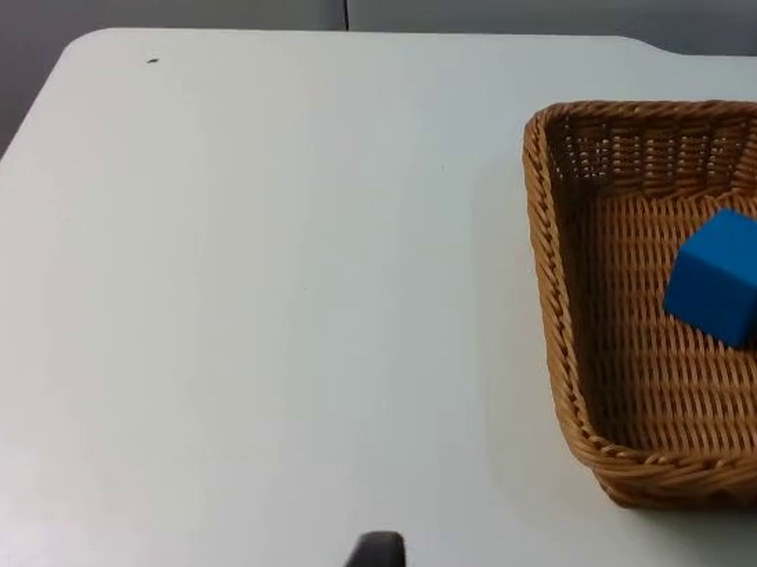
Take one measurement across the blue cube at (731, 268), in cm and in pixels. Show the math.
True size ≈ 7.0 cm
Edge pixels: (701, 329), (755, 221)
Size in the image = √((755 - 701)² + (329 - 221)²) = 121 px
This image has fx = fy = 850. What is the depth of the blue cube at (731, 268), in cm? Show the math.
Depth = focal length · true size / size in the image = 850 · 7.0 / 121 = 49.2 cm
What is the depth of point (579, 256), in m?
0.565
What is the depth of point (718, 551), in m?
0.437
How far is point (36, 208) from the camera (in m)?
0.606
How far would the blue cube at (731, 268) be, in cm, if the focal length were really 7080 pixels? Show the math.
Depth = focal length · true size / size in the image = 7080 · 7.0 / 121 = 409.6 cm
